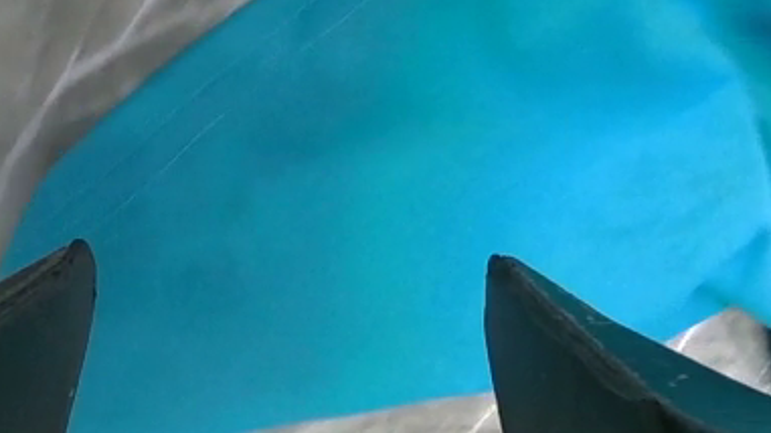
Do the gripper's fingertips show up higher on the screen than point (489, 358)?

yes

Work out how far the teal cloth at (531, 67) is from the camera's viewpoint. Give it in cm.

23.3cm

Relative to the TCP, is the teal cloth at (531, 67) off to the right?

yes

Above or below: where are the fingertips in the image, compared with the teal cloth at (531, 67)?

below

